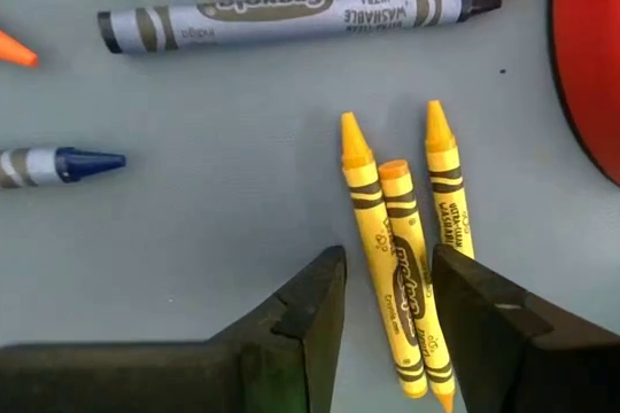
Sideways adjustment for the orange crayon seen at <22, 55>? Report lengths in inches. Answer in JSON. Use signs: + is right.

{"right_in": -3.0}

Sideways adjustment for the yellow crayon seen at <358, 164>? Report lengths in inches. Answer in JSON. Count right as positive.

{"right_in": -0.3}

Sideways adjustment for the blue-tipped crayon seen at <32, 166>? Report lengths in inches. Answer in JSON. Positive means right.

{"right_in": -3.0}

